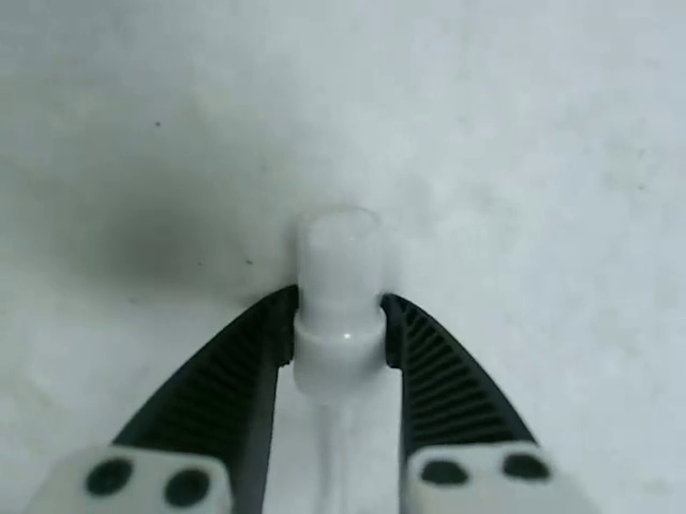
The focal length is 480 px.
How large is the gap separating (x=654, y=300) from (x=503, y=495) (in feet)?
0.240

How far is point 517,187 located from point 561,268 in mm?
24

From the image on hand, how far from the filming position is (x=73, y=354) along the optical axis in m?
0.131

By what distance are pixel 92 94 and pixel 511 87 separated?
0.084 metres

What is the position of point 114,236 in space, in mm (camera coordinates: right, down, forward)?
(-56, -5, 114)

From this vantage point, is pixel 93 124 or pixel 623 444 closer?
pixel 93 124

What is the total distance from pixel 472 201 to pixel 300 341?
0.050 metres

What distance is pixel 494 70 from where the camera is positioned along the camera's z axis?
9.4 centimetres

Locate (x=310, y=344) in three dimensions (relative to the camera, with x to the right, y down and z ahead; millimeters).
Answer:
(-10, 20, 111)

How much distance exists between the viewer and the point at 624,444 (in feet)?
0.453

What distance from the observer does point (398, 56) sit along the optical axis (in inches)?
3.69

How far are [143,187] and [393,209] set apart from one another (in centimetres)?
5.6

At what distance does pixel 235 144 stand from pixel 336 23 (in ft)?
0.104

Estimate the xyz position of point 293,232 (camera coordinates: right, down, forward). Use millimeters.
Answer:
(-14, -6, 112)

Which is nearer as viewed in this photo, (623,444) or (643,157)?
(643,157)

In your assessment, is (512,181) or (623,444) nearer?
(512,181)

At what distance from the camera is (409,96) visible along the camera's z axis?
0.318 ft

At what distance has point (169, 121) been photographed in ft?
0.332

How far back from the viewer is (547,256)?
11.2 cm

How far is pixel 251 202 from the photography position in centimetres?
10.9

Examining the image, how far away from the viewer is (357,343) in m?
0.110
